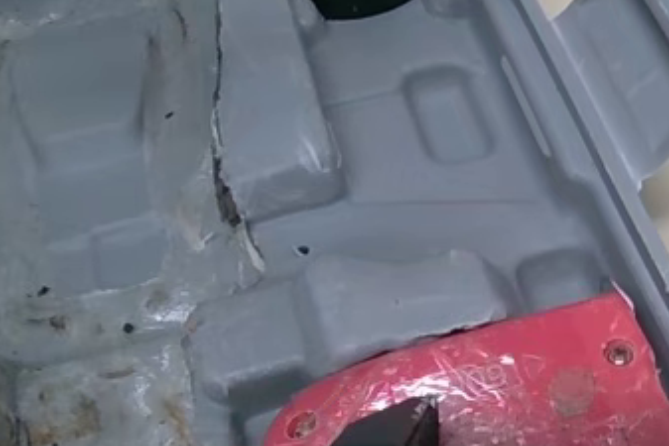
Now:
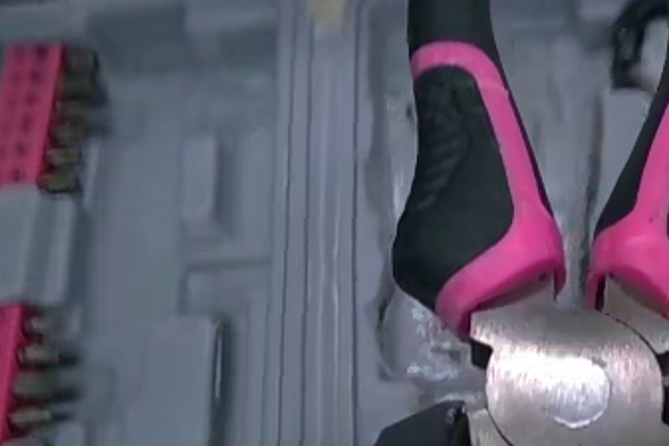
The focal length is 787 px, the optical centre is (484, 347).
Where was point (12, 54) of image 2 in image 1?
out of view
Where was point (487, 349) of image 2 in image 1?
moved
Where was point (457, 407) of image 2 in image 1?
on the gripper
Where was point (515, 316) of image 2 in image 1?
moved
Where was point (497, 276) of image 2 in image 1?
moved
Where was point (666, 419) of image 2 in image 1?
on the gripper
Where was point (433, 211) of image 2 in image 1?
moved
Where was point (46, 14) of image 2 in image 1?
out of view
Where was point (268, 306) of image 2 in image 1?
out of view
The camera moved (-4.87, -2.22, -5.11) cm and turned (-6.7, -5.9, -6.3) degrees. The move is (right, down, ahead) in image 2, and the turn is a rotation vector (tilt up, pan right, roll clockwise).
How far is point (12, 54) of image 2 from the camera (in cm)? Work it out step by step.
Same point in image 1: out of view, so can't triangulate
Estimated depth ~ 21.3 cm
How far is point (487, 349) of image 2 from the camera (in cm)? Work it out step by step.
Same point in image 1: it moved, so can't triangulate
Estimated depth ~ 8.8 cm
